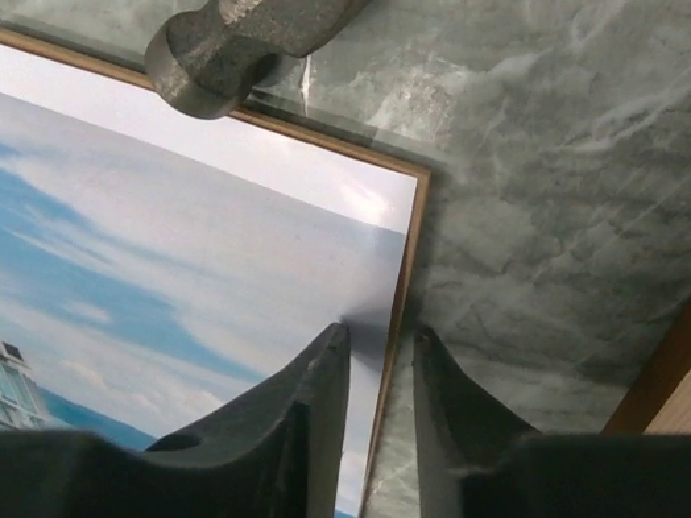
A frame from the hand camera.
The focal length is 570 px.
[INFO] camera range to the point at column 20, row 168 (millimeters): 177
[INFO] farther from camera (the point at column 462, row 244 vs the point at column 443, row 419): point at column 462, row 244
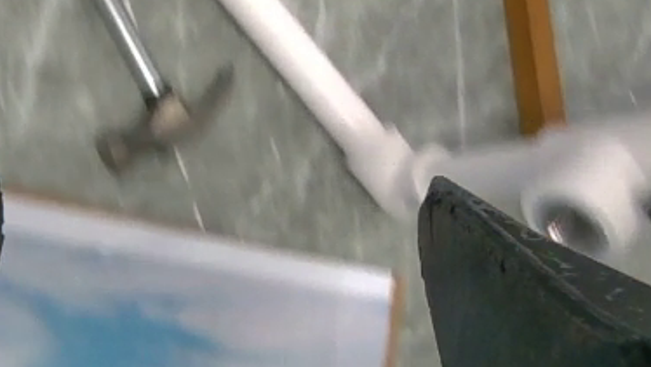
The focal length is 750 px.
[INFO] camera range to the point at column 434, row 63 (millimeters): 467
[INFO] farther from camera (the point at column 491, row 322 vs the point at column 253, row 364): point at column 253, row 364
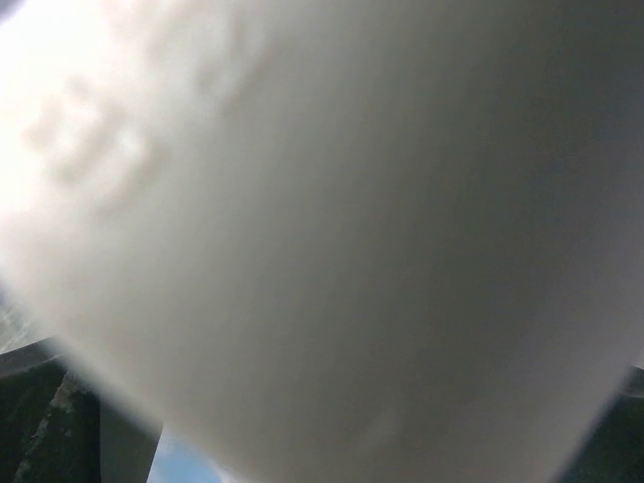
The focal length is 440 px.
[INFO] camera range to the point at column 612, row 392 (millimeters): 60
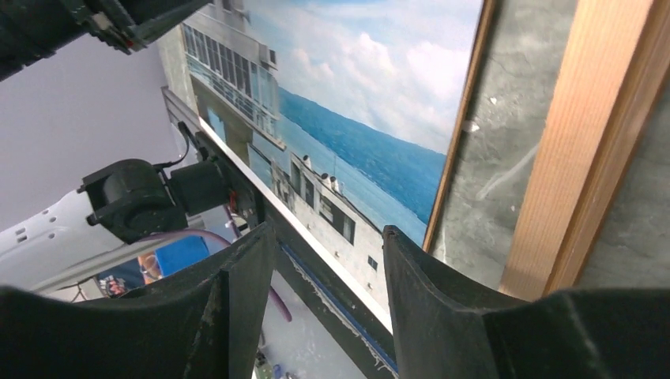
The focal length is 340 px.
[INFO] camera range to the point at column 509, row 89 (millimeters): 124
